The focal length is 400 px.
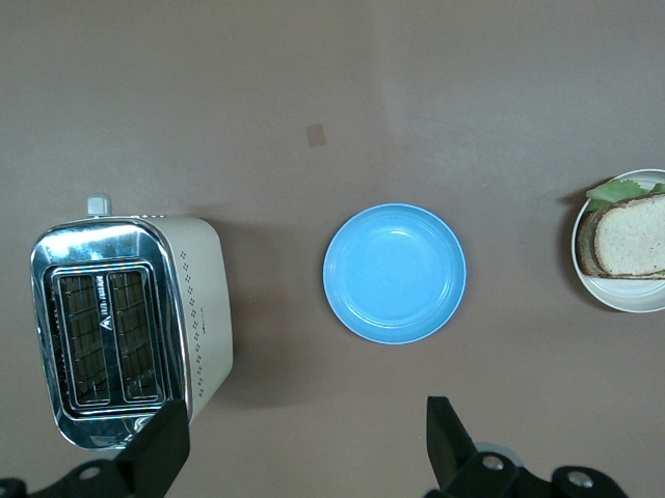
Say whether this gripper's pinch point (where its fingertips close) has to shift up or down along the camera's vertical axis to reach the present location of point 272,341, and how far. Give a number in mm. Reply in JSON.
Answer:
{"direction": "down", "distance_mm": 70}

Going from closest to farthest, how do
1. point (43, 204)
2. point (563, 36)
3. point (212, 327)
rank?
1. point (212, 327)
2. point (563, 36)
3. point (43, 204)

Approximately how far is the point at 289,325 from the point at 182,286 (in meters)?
0.207

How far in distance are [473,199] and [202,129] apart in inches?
15.77

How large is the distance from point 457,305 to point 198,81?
19.04 inches

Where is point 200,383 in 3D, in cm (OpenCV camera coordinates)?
(-15.4, 14.7, 45.4)

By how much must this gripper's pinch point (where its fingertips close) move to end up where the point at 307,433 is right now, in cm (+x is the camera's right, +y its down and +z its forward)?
(-3.4, 21.3, 45.0)

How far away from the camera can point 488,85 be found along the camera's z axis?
1.834 ft

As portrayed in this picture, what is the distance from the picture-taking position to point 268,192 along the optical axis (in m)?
0.580

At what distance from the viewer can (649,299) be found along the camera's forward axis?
56.6 cm

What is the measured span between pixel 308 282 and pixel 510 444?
39.5 centimetres

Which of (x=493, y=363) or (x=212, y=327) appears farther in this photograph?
(x=493, y=363)

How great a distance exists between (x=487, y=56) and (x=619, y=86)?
18.9 cm

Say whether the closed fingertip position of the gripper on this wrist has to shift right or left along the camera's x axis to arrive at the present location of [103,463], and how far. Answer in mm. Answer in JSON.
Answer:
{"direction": "left", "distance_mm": 53}

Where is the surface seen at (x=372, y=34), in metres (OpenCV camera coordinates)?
(0.051, -0.304, 0.555)

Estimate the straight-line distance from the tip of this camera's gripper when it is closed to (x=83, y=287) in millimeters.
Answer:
359

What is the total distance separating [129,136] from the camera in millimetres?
576

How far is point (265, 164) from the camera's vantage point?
22.68 inches

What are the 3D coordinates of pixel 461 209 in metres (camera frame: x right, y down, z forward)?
(0.181, -0.064, 0.576)

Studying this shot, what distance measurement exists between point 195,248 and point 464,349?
405 mm

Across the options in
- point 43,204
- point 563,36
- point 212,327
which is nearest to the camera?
point 212,327

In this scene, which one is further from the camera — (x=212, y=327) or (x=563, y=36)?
(x=563, y=36)

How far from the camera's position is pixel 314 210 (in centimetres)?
58.1

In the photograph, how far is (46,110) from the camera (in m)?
0.575

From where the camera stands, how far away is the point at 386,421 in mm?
609

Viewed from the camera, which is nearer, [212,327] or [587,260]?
[212,327]

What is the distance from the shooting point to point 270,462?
62.0 cm
